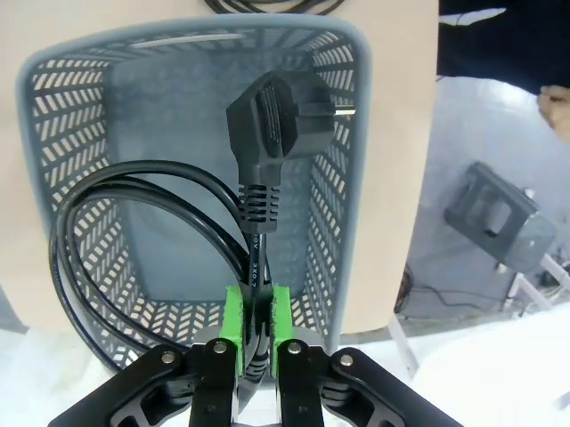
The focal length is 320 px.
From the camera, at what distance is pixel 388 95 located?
29.7 cm

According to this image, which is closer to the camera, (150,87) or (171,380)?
(171,380)

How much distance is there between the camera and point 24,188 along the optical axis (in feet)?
1.171

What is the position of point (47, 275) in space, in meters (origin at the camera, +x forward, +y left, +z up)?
(0.417, 0.362, -0.082)

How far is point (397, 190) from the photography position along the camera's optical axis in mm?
347

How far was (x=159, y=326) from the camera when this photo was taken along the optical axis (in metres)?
0.380

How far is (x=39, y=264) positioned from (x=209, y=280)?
28.4 centimetres

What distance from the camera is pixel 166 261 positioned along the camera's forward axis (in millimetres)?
395

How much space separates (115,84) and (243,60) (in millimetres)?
145

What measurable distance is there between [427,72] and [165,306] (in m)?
0.424

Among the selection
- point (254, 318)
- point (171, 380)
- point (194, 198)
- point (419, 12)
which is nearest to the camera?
point (171, 380)

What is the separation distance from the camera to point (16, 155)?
0.330 metres

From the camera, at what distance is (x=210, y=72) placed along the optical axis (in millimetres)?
294

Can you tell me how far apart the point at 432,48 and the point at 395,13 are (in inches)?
2.05

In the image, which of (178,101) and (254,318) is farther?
(178,101)

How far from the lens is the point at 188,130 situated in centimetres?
32.2

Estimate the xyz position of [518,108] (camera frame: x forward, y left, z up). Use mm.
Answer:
(967, -945, 450)

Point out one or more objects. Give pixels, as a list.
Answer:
- basket [53,124]
